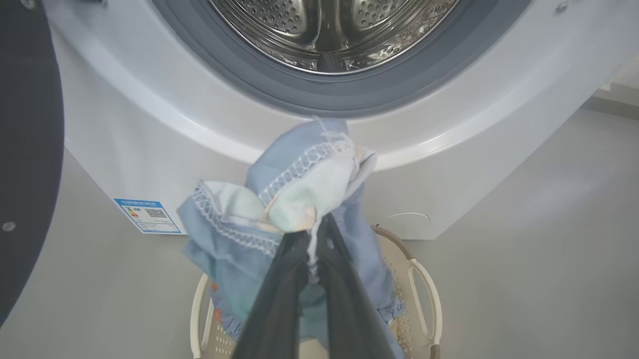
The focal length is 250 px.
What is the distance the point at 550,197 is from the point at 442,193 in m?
0.511

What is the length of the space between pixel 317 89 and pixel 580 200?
850mm

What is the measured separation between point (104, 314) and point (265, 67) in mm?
451

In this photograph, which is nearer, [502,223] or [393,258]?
[393,258]

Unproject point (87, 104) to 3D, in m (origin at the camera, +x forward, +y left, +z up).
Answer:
(0.222, 0.214, 0.064)

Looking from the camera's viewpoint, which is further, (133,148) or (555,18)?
(133,148)

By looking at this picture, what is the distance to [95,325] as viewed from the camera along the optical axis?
362 millimetres

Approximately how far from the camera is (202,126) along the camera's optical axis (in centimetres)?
26.8

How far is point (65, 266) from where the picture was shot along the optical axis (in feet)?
1.333

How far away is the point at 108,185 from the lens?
12.76 inches

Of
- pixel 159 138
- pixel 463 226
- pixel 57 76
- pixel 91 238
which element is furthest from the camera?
pixel 463 226

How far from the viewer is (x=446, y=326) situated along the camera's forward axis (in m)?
0.424

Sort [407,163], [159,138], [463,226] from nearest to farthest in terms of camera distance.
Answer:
1. [159,138]
2. [407,163]
3. [463,226]

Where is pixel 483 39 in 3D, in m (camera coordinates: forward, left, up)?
(0.216, -0.148, 0.120)

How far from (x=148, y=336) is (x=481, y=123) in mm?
544

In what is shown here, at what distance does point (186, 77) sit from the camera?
0.737ft

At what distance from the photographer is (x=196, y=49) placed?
0.679ft

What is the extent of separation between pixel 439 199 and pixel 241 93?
33.4 cm

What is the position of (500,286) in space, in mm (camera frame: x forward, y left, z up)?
(481, -361, -224)

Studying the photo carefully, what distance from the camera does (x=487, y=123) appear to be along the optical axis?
0.275m

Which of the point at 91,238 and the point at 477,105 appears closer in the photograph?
the point at 477,105

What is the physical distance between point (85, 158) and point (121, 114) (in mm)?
103

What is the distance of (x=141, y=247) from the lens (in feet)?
1.458
